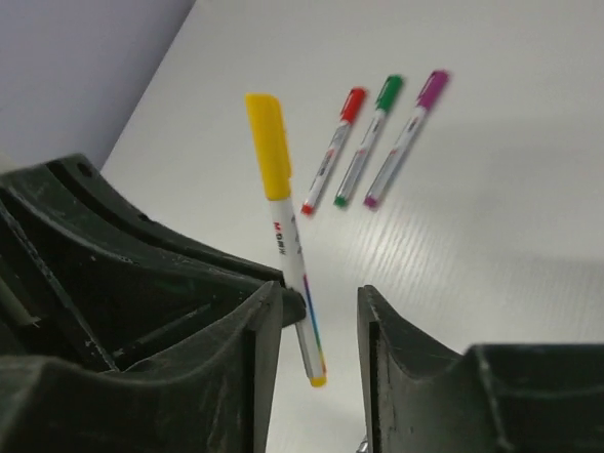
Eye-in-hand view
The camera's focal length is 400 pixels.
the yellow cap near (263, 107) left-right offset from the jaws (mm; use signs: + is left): 24
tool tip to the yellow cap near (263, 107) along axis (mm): 52
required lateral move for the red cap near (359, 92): right
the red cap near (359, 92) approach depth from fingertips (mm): 287
